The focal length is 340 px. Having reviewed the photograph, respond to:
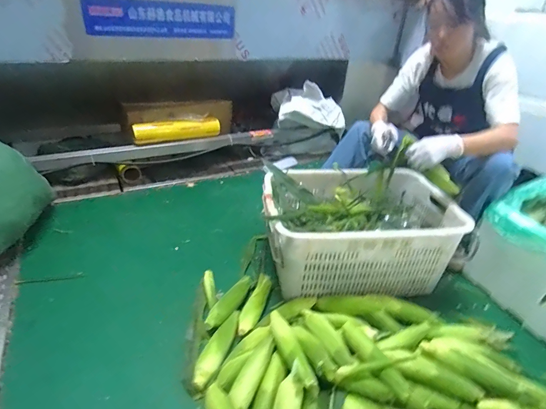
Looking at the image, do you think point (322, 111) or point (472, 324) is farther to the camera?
point (322, 111)

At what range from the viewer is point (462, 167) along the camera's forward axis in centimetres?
118.9

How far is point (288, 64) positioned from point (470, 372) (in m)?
1.583

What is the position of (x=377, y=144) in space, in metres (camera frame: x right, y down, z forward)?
(0.365, -0.209, 1.184)

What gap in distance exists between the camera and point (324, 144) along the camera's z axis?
214.4 cm

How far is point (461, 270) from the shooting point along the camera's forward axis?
127.9cm

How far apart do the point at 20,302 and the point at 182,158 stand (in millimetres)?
952

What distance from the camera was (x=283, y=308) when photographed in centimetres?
102.6

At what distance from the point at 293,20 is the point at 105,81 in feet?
3.032

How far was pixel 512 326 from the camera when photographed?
1083 mm

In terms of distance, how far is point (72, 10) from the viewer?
50.55 inches

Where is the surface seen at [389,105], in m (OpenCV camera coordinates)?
(0.477, -0.407, 1.388)

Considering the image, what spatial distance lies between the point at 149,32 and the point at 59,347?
47.02 inches

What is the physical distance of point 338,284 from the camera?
106.2 cm

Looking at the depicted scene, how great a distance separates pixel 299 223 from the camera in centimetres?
119.6

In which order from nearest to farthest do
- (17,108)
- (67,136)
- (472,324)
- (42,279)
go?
(472,324) → (42,279) → (17,108) → (67,136)

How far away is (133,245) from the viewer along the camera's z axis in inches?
52.00

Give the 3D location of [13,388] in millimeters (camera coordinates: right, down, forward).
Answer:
(-626, 446, 818)

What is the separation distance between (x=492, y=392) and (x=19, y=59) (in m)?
1.812

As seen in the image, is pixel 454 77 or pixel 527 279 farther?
pixel 454 77

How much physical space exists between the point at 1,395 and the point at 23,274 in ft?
1.452

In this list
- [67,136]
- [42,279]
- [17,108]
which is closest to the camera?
[42,279]

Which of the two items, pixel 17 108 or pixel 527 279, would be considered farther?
pixel 17 108
